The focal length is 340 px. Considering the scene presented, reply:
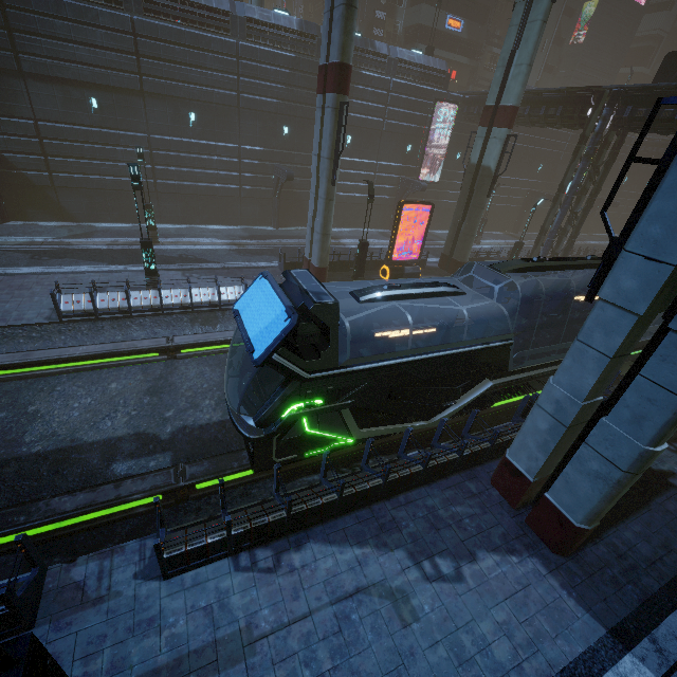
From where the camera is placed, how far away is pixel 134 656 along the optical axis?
5547 mm

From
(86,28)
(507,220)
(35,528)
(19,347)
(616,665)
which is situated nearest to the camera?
(616,665)

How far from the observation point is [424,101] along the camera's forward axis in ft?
95.8

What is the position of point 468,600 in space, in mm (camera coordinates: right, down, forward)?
(2629, 5311, 6867)

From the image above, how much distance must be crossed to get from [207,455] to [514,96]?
23218mm

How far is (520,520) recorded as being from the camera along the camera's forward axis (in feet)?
28.0

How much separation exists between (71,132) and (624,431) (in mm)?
30341

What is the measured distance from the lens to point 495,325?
10.6m

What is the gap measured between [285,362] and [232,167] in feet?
80.0

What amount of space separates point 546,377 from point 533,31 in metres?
18.0

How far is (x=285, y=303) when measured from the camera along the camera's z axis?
6.91 meters

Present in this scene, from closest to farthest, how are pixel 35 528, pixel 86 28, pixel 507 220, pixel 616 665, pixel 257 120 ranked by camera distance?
1. pixel 616 665
2. pixel 35 528
3. pixel 86 28
4. pixel 257 120
5. pixel 507 220

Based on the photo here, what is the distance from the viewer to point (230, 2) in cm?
2178

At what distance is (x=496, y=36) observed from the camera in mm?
39375

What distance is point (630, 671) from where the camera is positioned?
6.22 metres

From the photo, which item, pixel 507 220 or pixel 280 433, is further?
pixel 507 220

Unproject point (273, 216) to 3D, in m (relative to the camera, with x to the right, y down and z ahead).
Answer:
(-5.51, -10.35, 28.67)

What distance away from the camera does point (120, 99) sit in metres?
21.5

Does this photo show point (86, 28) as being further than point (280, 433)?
Yes

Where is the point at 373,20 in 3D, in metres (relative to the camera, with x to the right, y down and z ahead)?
(3.56, -31.90, 33.97)

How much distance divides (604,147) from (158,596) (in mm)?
33045

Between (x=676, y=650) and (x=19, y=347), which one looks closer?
(x=676, y=650)

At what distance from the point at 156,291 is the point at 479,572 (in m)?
15.3
